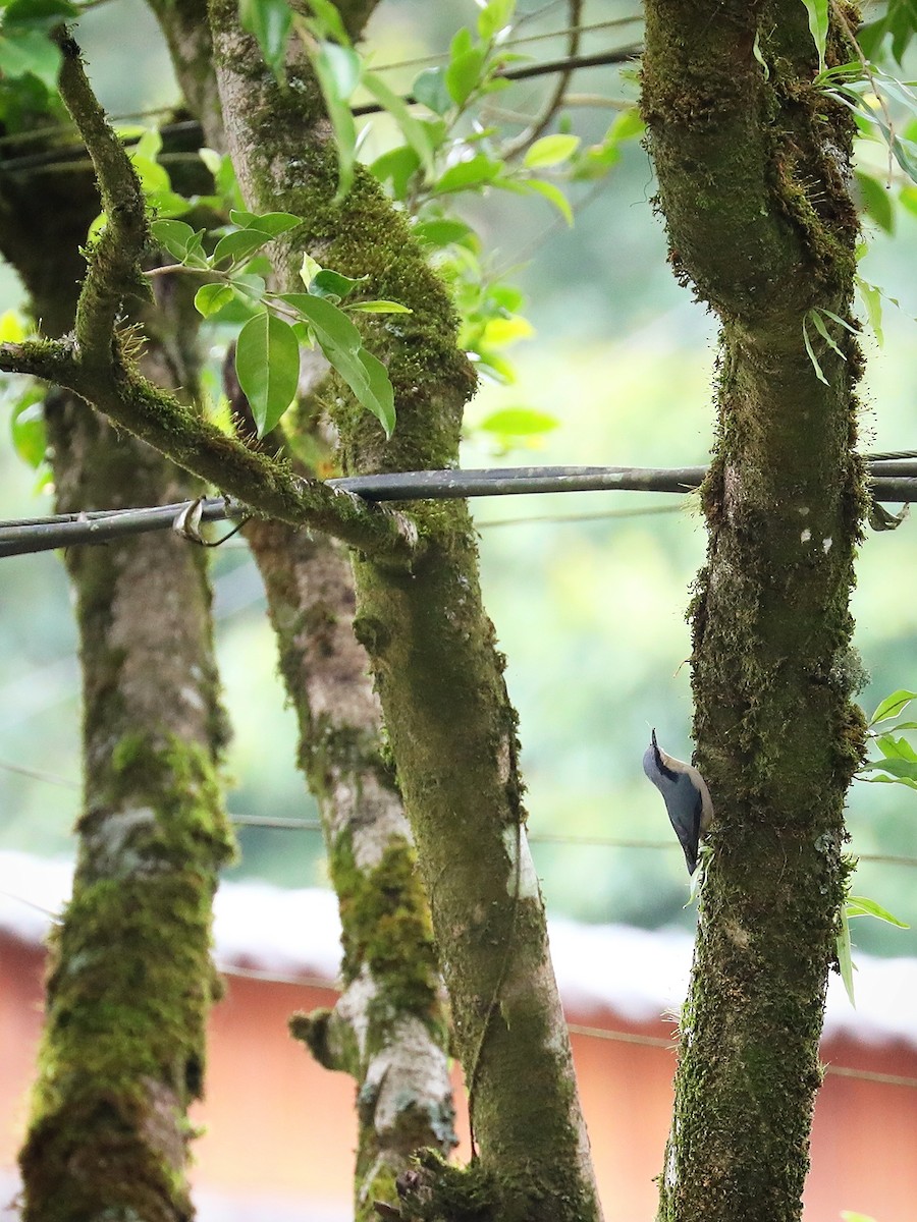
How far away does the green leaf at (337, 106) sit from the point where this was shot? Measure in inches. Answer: Approx. 42.2 in
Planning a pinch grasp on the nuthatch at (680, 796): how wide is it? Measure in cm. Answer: Approx. 3.8 cm
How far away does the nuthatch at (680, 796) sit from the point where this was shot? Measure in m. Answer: Approx. 1.530 m
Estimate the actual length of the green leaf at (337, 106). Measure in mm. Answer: Approx. 94 mm
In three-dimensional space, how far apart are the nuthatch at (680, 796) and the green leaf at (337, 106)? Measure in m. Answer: Approx. 0.705 m
